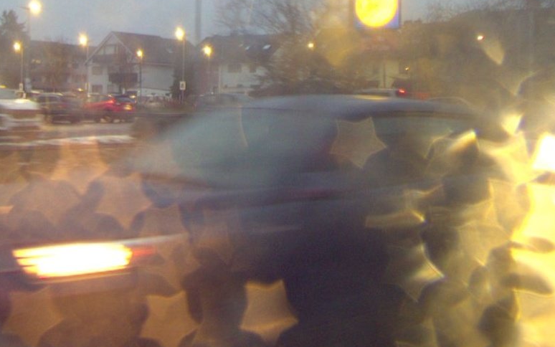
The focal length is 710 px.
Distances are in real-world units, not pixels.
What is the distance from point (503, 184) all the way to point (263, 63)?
22906 millimetres

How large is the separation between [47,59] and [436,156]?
3830 centimetres

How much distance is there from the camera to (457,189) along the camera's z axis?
448cm

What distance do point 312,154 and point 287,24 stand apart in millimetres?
19826

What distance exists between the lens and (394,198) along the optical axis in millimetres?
4149

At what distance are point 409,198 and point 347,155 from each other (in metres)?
0.52

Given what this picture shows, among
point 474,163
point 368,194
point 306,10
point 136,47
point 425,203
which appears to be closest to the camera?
point 368,194

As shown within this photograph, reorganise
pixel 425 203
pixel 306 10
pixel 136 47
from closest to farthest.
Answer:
pixel 425 203, pixel 306 10, pixel 136 47

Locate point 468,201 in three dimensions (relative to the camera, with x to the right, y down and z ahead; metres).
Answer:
(1.10, 0.14, 4.57)

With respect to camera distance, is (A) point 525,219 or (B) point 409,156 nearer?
(B) point 409,156

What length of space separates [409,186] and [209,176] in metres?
1.28

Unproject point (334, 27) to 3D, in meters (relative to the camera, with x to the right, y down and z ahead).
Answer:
(1.96, -4.96, 25.44)

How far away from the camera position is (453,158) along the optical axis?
476 centimetres

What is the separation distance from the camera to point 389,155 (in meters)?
4.41

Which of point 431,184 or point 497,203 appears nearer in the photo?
point 431,184

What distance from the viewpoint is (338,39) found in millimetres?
23719

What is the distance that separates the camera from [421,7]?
40914mm

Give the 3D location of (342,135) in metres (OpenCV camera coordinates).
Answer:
(0.39, -0.24, 4.54)

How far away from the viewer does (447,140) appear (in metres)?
5.03

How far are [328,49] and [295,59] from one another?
1258 mm

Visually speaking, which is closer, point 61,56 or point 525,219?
point 525,219

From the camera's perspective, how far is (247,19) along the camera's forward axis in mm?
25753

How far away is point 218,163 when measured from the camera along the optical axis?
3.51 meters
